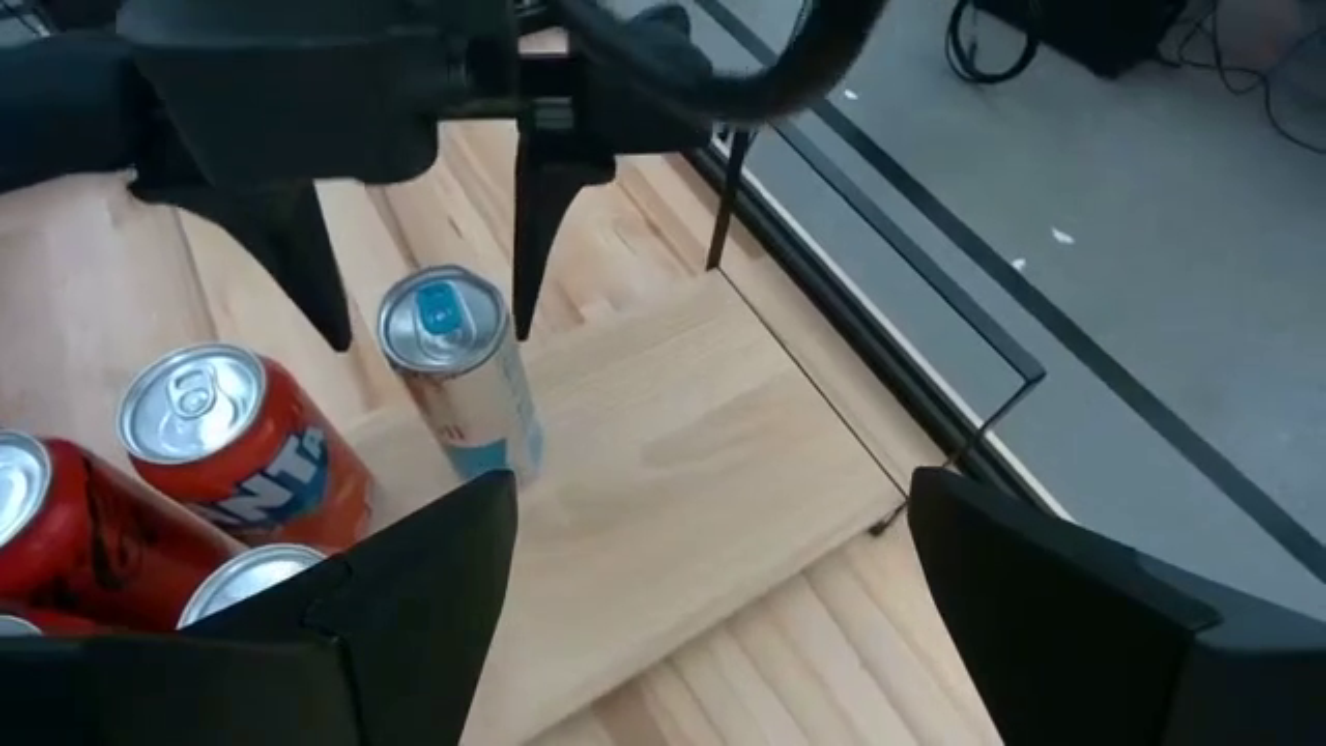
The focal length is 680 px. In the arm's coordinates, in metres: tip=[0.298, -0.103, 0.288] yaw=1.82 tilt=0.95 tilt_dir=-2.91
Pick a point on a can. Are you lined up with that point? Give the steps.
Can: pixel (237, 446)
Spot straight below the gripper: (665, 723)
Gap right in the image ~ -0.167 m
Gap up in the image ~ 0.073 m
Image right, in the arm's axes = (cos(yaw), sin(yaw)) = (cos(1.82), sin(1.82)) = (-0.247, 0.969)
Image up, in the arm's axes = (-sin(yaw), cos(yaw)) = (-0.969, -0.247)
Move = gap right * image right + gap up * image up = -0.167 * (-0.247, 0.969) + 0.073 * (-0.969, -0.247) = (-0.029, -0.180) m
Goal = tip + move = (0.298, -0.103) + (-0.029, -0.180) = (0.269, -0.283) m
Length of the move = sqrt((-0.029)**2 + (-0.180)**2) = 0.182 m
Lined up (within 0.02 m)? 0.182 >= 0.02, so no
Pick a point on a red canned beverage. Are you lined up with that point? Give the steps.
Red canned beverage: pixel (108, 552)
Spot straight below the gripper: (665, 723)
Gap right in the image ~ -0.221 m
Gap up in the image ~ 0.042 m
Image right, in the arm's axes = (cos(yaw), sin(yaw)) = (cos(1.82), sin(1.82)) = (-0.247, 0.969)
Image up, in the arm's axes = (-sin(yaw), cos(yaw)) = (-0.969, -0.247)
Move = gap right * image right + gap up * image up = -0.221 * (-0.247, 0.969) + 0.042 * (-0.969, -0.247) = (0.014, -0.225) m
Goal = tip + move = (0.298, -0.103) + (0.014, -0.225) = (0.312, -0.328) m
Length of the move = sqrt(0.014**2 + (-0.225)**2) = 0.225 m
Lined up (within 0.02 m)? 0.225 >= 0.02, so no
